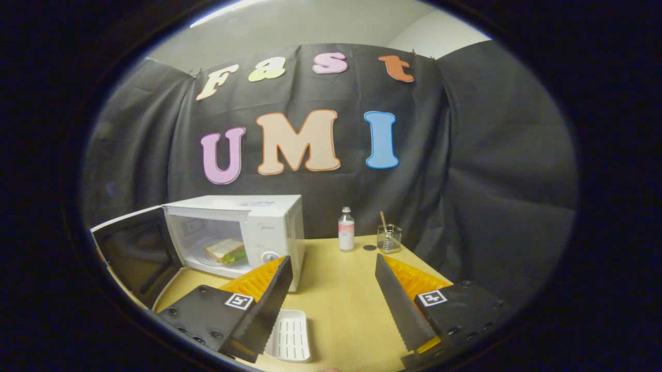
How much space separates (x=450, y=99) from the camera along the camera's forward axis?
2.006 feet

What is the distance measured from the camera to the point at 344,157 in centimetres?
68.3

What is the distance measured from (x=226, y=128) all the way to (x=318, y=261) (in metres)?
0.794

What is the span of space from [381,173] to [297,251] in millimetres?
506

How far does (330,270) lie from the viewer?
1.487 ft

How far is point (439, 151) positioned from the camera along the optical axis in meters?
0.694

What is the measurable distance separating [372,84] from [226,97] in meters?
0.792

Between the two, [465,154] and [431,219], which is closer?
[465,154]

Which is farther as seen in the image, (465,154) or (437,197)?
(437,197)

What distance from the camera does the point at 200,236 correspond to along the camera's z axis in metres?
0.454

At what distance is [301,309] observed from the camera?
0.275m

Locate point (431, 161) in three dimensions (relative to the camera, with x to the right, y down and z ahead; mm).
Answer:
(500, -158, 708)

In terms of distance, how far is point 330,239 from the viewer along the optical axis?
70.8cm

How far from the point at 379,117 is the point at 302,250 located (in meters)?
0.703

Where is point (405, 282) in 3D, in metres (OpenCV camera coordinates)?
(0.051, 0.073, 0.088)

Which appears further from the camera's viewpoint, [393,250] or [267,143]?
[267,143]

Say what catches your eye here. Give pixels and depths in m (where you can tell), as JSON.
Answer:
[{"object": "tabletop", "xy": [336, 289], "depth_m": 0.357}, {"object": "white tray", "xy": [289, 336]}]

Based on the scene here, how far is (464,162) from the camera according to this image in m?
0.613
